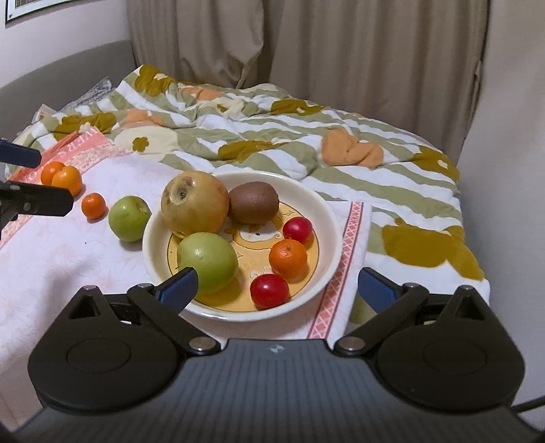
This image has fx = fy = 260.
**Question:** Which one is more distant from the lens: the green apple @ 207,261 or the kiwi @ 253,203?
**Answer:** The kiwi.

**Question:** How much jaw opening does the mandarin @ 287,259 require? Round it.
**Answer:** Roughly 4 cm.

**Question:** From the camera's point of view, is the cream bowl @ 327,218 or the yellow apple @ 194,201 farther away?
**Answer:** The cream bowl.

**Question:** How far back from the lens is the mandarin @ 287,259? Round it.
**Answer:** Roughly 23 cm.

